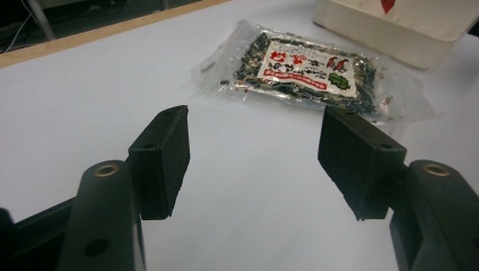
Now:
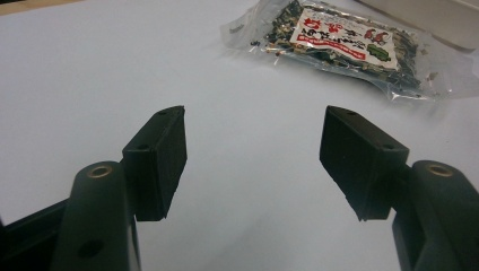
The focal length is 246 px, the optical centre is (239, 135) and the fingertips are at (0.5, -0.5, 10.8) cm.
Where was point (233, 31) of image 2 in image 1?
[204, 70]
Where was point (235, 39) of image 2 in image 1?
[206, 78]
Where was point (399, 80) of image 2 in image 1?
[356, 108]
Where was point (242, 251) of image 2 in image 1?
out of view
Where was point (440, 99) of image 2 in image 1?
[393, 124]
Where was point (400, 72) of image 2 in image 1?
[358, 100]
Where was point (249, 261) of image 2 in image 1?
out of view
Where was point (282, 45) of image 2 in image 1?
[250, 82]
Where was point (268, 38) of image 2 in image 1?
[236, 76]
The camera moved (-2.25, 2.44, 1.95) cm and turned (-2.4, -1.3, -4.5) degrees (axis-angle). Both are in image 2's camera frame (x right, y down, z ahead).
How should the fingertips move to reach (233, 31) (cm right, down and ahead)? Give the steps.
Same point in image 1: (204, 70)
Lens distortion: small
With the camera's turn undone = (204, 70) rotated by (2.4, 1.3, 4.5) degrees = (215, 57)
Shift in y = 57 - 31 = 26 px
Pixels from centre = 57 - 135 = -78 px
Depth = (focal length * move down - pixels from centre * move ahead) / shift = (246 * 2.44 - (-78) * 1.95) / 26 = (600.24 - (-152.1)) / 26 = 752.34 / 26 = 28.9 cm
Right of the camera: about -0.7 cm
Down from the camera: about -12.4 cm
Offset = (right, down, depth) - fingertips = (-0.7, -12.4, 28.9) - (0.5, -0.5, 10.8) = (-1.2, -11.9, 18.1) cm
Between the fingers? no
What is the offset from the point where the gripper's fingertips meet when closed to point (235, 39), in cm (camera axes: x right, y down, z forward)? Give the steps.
Same point in image 1: (206, 78)
Lens distortion: small
With the camera's turn undone = (206, 78) rotated by (2.4, 1.3, 4.5) degrees = (216, 65)
Shift in y = 65 - 39 = 26 px
Pixels from centre = 65 - 135 = -70 px
Depth = (focal length * move down - pixels from centre * move ahead) / shift = (246 * 2.44 - (-70) * 1.95) / 26 = (600.24 - (-136.5)) / 26 = 736.74 / 26 = 28.3 cm
Right of the camera: about -0.5 cm
Down from the camera: about -11.2 cm
Offset = (right, down, depth) - fingertips = (-0.5, -11.2, 28.3) - (0.5, -0.5, 10.8) = (-1.0, -10.7, 17.5) cm
Between the fingers? no
